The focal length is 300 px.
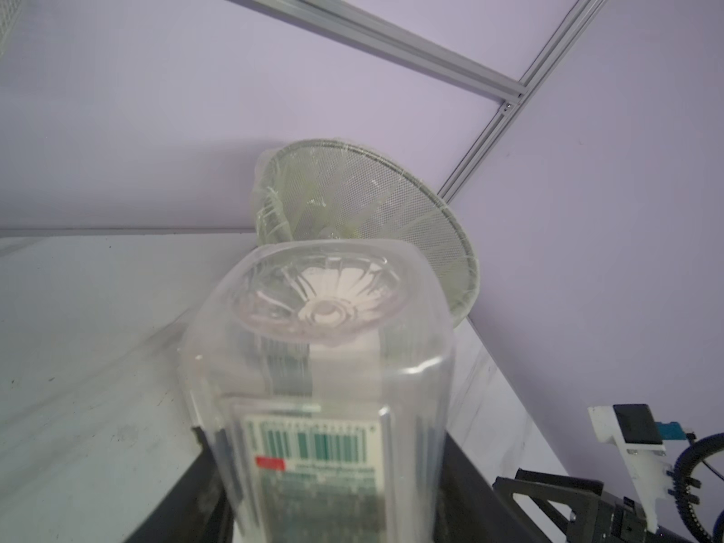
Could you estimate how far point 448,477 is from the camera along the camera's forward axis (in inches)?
3.06

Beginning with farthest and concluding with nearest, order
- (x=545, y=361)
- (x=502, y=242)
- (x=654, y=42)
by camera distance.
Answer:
(x=502, y=242) > (x=545, y=361) > (x=654, y=42)

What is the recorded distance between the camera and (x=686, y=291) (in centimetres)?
54.1

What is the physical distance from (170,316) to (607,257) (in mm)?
778

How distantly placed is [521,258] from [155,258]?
2.498ft

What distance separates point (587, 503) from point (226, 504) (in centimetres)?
30.8

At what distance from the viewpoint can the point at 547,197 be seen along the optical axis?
0.690 meters

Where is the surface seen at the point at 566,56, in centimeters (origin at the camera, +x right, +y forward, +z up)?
(40.2, 63.9, 40.0)

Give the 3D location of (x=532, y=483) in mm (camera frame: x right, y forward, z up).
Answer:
(155, 300, -183)

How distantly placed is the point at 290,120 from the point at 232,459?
1.766ft

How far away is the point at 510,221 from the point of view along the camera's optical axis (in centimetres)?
75.5

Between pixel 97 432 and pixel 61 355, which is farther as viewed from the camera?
pixel 61 355

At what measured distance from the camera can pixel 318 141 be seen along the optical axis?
0.385m

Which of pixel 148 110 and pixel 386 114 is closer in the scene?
pixel 148 110

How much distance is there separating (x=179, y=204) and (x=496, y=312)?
75.2 centimetres

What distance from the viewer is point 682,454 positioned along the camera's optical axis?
287 millimetres

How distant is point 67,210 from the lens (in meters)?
0.450

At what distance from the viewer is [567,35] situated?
24.42 inches

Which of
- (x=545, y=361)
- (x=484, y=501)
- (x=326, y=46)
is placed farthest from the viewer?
(x=545, y=361)

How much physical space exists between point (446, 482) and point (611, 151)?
72.3cm

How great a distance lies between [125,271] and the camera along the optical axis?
45.8cm

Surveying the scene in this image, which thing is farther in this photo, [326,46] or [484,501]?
[326,46]

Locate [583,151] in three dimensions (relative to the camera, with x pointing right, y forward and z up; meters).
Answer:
(0.426, 0.631, 0.218)
